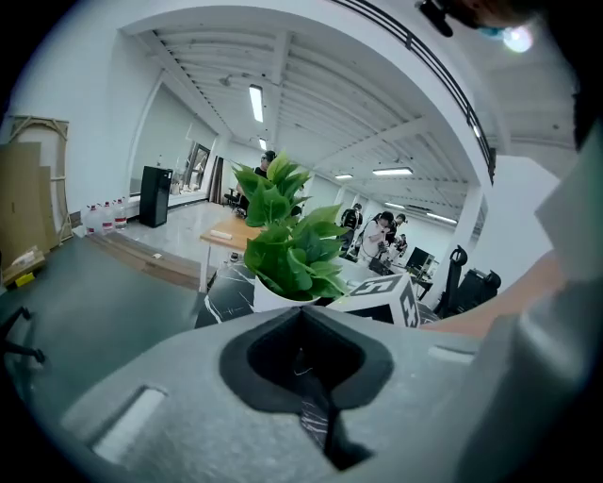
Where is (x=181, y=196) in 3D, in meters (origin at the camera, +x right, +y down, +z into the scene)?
(-3.372, -1.157, 3.232)

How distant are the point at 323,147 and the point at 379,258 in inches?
138.89

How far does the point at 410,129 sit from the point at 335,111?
126.5cm

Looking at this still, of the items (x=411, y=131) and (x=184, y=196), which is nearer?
(x=411, y=131)

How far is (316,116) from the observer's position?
231.2cm

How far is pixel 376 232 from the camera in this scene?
6.718ft

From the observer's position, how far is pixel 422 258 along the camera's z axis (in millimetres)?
2513

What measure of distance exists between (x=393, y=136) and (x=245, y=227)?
2624mm

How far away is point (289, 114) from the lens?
2.507m

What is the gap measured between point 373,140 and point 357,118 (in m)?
0.579

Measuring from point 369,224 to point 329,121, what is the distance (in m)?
2.197

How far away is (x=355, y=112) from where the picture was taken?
1.783 metres

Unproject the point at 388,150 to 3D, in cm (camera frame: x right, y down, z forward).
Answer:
(187.2, -186.2, 246.7)

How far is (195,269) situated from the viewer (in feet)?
5.085

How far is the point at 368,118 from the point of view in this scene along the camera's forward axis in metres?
1.785

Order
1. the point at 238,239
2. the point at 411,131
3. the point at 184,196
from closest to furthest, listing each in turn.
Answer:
the point at 238,239
the point at 411,131
the point at 184,196

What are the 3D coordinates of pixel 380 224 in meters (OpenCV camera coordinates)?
(1.265, -0.202, 2.090)

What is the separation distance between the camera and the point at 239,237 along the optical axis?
1.152 m

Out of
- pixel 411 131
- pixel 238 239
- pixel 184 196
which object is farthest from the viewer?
pixel 184 196

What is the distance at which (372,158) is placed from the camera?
3245 millimetres

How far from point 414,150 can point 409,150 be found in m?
0.107
